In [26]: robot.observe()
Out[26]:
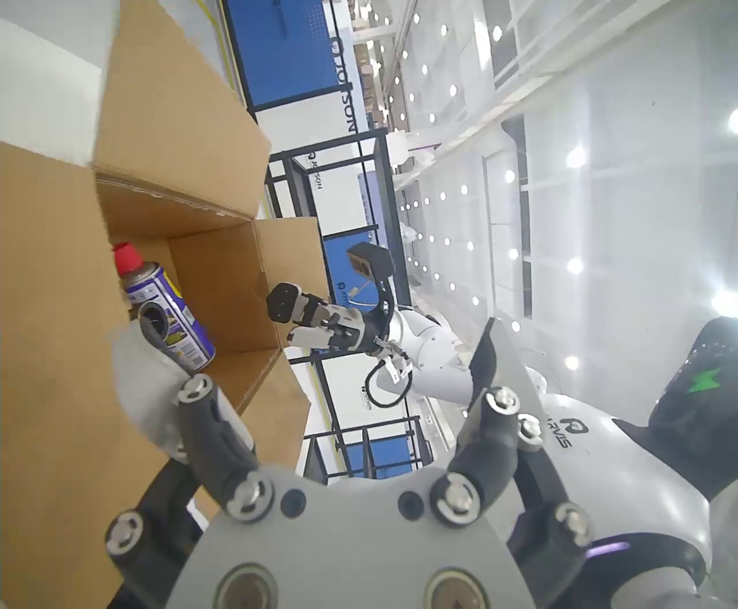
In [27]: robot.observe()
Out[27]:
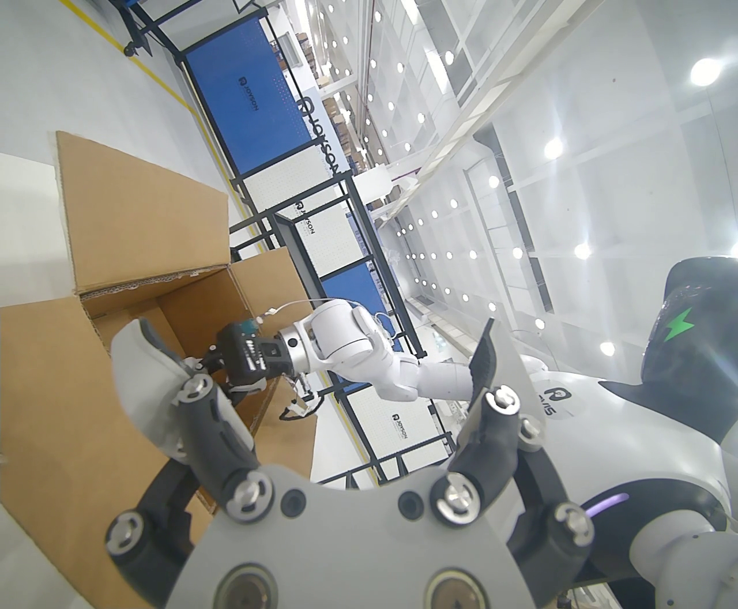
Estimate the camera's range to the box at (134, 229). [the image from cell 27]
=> 267 mm
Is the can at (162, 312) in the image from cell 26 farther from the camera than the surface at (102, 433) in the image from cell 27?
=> yes
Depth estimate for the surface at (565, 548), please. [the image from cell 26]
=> 56 mm
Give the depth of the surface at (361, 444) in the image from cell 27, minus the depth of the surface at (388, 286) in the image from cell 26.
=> 3093 mm
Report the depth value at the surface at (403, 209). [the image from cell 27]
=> 6462 mm
